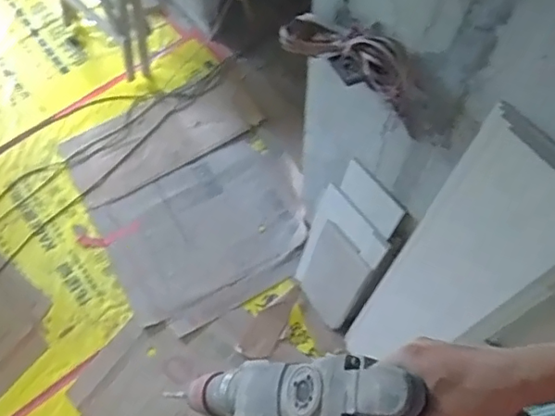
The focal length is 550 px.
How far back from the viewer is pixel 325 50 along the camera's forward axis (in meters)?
1.226

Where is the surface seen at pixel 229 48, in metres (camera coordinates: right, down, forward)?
(-0.226, -0.746, 2.566)

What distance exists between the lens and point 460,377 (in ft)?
1.435

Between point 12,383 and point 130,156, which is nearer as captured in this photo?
point 12,383

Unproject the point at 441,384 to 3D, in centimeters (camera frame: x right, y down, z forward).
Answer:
(12.6, 13.6, 43.3)

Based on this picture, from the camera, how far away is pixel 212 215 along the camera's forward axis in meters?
2.409

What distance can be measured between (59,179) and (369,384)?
2220 mm

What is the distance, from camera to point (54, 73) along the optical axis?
8.444 feet

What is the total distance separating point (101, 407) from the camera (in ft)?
6.796

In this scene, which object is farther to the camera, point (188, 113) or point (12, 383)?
point (188, 113)

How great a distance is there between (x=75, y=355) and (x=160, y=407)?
392 millimetres

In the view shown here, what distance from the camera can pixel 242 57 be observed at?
2546mm

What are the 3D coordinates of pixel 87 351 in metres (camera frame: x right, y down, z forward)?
(-0.739, 0.558, 2.136)

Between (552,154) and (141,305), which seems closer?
(552,154)

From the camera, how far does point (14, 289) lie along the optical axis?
225.6cm

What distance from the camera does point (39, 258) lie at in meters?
2.308

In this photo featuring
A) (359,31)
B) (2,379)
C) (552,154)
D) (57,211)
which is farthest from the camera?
(57,211)

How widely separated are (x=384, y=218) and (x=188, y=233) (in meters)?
1.063

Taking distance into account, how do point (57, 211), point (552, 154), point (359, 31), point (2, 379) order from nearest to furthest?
point (552, 154)
point (359, 31)
point (2, 379)
point (57, 211)

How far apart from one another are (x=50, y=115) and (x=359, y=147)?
5.312 feet

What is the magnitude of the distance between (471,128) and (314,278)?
1035mm

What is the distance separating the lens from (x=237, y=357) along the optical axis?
2163mm

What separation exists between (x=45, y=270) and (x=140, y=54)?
1060 millimetres
